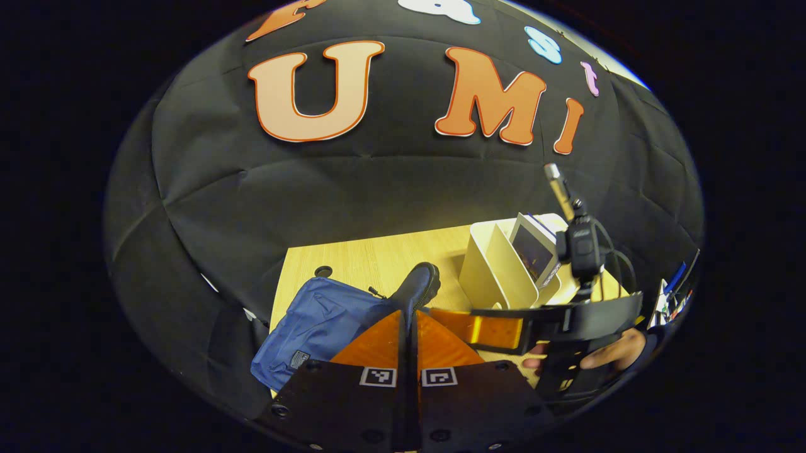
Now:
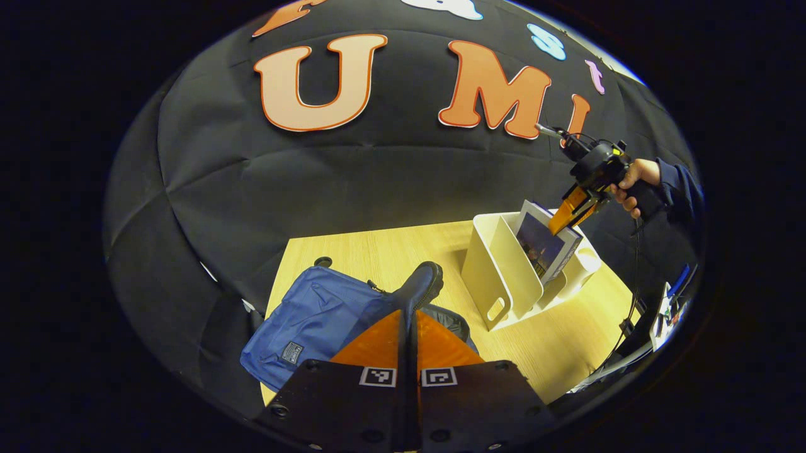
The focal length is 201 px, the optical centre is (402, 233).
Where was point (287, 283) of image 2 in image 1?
[289, 293]
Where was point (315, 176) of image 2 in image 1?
[313, 186]
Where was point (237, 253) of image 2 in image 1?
[236, 263]
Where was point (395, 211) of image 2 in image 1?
[393, 219]
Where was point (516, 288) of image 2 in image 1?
[512, 291]
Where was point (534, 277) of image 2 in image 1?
[529, 281]
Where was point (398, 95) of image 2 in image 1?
[395, 105]
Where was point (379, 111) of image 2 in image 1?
[376, 121]
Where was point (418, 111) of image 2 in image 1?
[414, 121]
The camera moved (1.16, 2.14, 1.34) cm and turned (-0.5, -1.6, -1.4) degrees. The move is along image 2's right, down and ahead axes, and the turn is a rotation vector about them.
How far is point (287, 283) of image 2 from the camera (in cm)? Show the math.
Match in image 1: (289, 293)
Lens distortion: too large to triangulate
Depth ≈ 51.6 cm
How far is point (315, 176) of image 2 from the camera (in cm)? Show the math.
Match in image 1: (313, 186)
Lens distortion: too large to triangulate
Depth ≈ 50.6 cm
